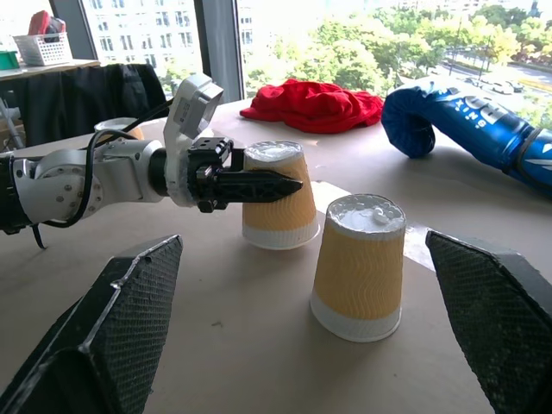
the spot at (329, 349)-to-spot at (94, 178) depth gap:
0.064 metres
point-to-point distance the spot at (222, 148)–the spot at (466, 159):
0.373 metres
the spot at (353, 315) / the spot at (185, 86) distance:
0.215 metres
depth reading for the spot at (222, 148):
0.296 metres
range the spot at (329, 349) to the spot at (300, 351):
0.020 metres
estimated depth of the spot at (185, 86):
0.274 metres
